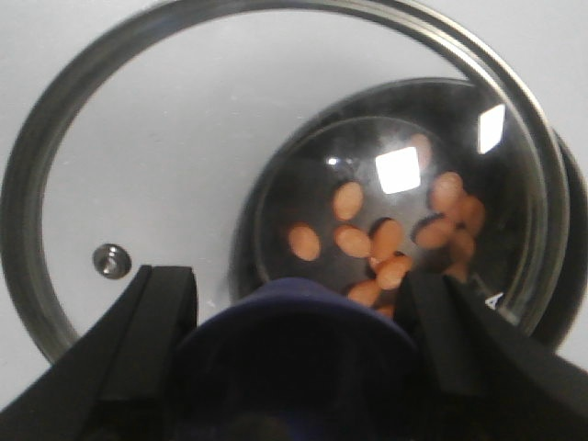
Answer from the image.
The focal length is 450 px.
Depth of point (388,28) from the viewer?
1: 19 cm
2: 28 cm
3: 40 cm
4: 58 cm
1
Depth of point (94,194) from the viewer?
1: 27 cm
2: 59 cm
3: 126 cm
1
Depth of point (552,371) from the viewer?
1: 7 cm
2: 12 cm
1
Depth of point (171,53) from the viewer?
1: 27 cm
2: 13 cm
1
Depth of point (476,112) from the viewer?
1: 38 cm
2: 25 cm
2
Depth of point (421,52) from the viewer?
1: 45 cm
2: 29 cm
2
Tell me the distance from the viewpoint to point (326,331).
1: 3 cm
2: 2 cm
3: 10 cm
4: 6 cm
3
